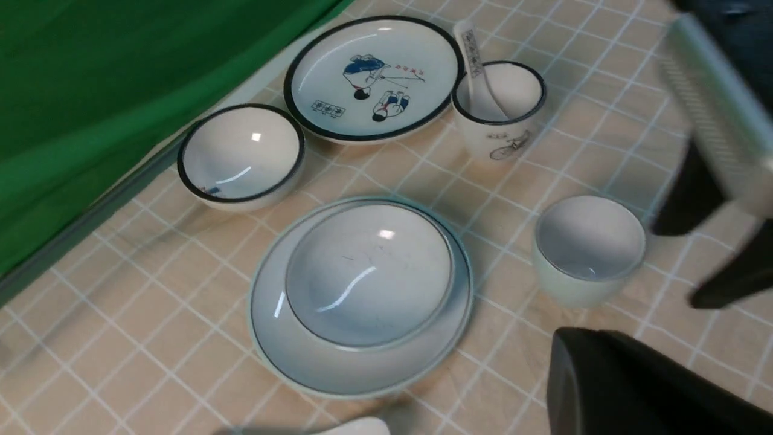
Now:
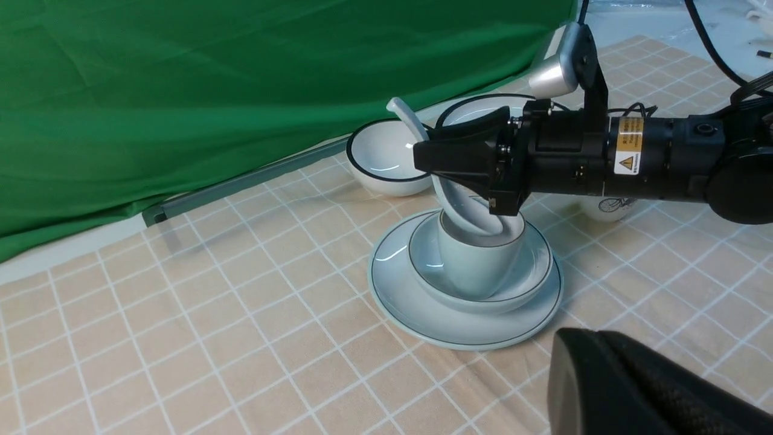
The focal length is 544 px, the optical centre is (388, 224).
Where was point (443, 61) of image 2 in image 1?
[268, 4]
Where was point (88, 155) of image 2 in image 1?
out of view
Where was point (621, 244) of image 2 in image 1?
[521, 190]
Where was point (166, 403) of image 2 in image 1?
out of view
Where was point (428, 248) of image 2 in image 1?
[312, 279]
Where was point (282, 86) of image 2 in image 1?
[69, 106]
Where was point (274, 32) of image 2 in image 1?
[26, 45]
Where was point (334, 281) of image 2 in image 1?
[214, 344]
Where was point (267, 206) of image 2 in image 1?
[106, 264]
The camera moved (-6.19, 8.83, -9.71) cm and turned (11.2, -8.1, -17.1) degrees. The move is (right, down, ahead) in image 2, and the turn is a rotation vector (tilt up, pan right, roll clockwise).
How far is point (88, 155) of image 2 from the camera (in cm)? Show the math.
Same point in image 1: out of view, so can't triangulate
Estimated depth: about 56.5 cm
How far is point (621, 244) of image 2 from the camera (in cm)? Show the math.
Same point in image 1: (521, 190)
Lens distortion: small
Without the rotation = (521, 190) rotated by (-11.2, 8.1, 17.1) degrees = (596, 352)
Parallax in y = 352 - 244 = 108 px
Pixels from centre = 352 - 224 = 128 px
Depth = (focal length * move down - pixels from centre * move ahead) / parallax = (544 * 8.83 - 128 * (-9.71)) / 108 = (4803.52 - (-1242.88)) / 108 = 6046.4 / 108 = 56.0 cm
